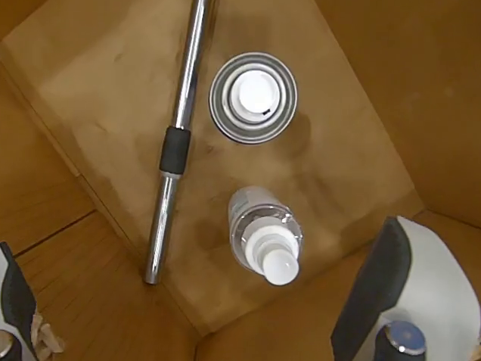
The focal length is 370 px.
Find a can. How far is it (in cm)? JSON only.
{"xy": [253, 96], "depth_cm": 17.0}
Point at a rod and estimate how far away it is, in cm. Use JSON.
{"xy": [176, 143], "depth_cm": 26.9}
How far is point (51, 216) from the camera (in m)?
0.235
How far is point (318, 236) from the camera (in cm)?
29.6
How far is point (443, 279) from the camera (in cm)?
8.2
